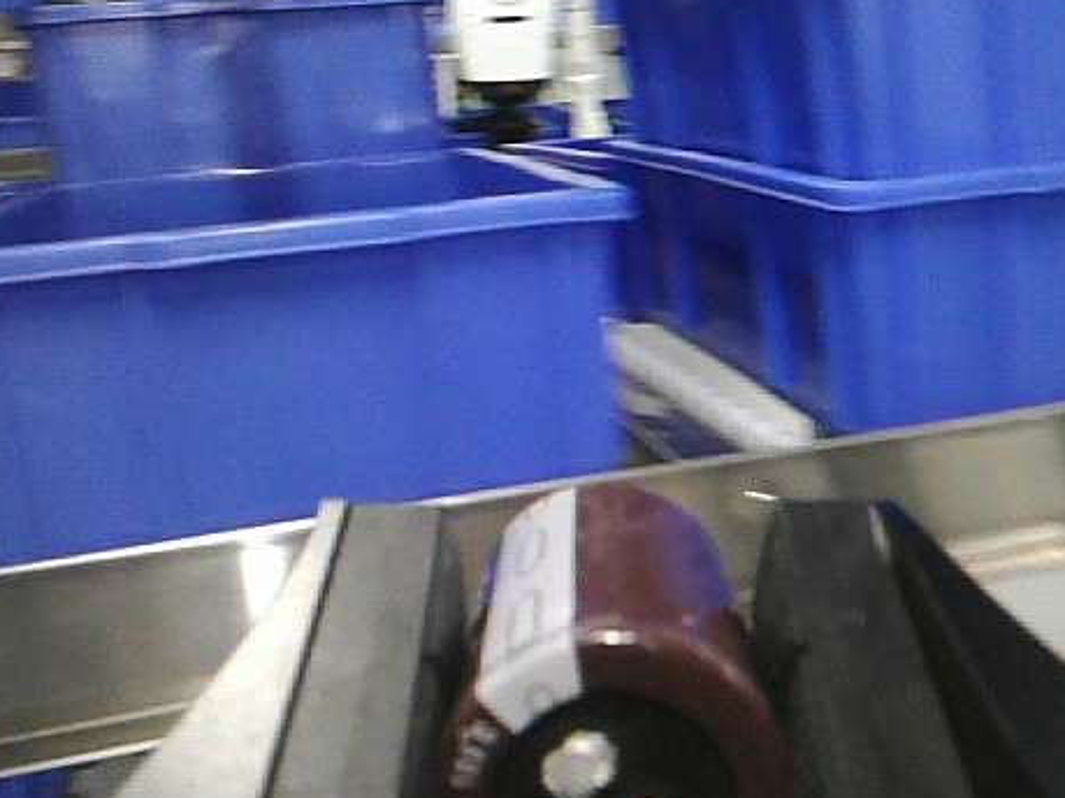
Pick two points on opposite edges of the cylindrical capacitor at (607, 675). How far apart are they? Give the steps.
Physical span ~ 2.3 cm
Edges: (469, 675), (752, 675)
Span in the image = 752 - 469 = 283 px
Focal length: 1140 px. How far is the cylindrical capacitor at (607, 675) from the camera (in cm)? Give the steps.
Distance = focal length * physical span / span in the image = 1140 * 2.3 / 283 = 9.3 cm
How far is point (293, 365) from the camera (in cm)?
59.3
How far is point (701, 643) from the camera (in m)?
0.093
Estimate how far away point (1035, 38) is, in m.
0.682
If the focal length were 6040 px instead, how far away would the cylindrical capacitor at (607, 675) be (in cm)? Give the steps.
Distance = focal length * physical span / span in the image = 6040 * 2.3 / 283 = 49.1 cm
